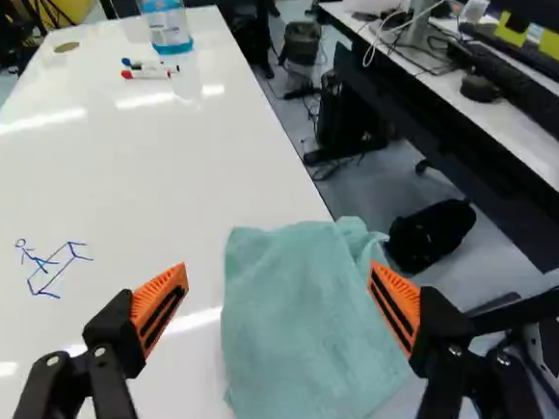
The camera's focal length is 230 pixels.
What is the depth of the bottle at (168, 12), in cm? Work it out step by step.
Actual span ≈ 9.9 cm
Edge pixels: (146, 18), (184, 8)
Span in pixels = √((184 - 146)² + (18 - 8)²) = 39 px
Depth = focal length × actual span / span in pixels = 230 × 9.9 / 39 = 58.4 cm
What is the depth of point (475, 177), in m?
0.517
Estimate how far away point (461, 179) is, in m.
0.562
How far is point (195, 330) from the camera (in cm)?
25.5
